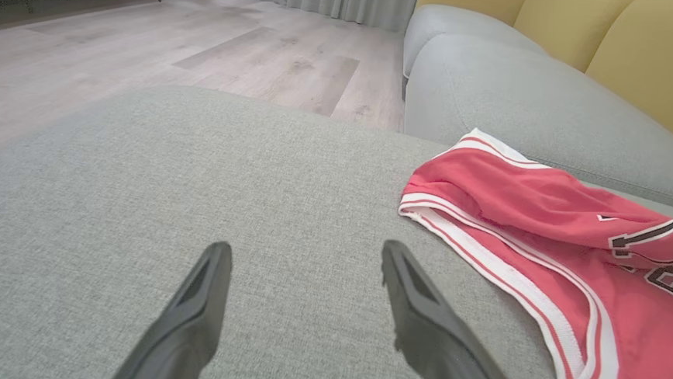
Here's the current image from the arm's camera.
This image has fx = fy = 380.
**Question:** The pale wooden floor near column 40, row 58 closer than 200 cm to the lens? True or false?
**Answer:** true

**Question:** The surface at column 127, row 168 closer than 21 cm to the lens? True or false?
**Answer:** false

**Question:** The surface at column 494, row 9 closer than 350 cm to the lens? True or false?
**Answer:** true

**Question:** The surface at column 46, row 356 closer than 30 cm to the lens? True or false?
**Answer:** true

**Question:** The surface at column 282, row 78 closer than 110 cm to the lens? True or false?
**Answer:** false

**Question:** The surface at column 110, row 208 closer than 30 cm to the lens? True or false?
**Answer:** true

